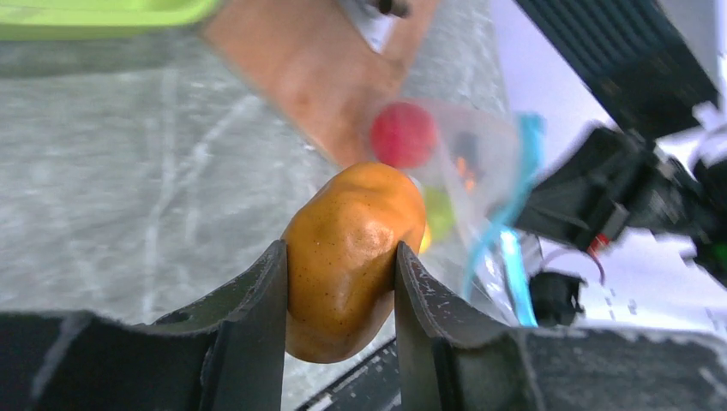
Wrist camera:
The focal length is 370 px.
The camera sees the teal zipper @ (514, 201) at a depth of 314 millimetres.
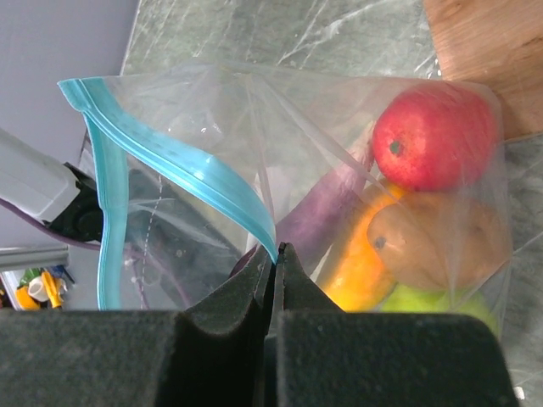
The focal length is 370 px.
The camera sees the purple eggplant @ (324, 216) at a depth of 268 millimetres.
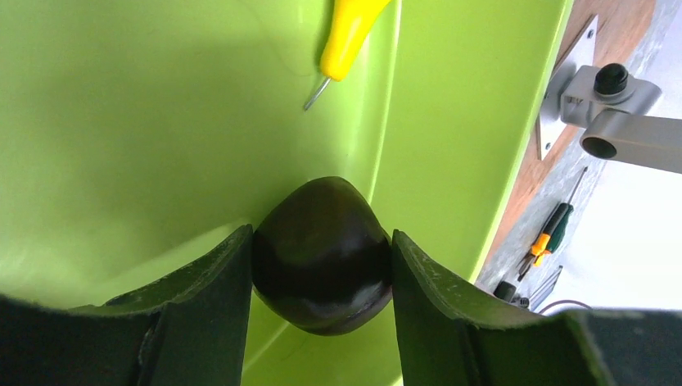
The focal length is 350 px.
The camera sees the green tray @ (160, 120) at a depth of 120 millimetres.
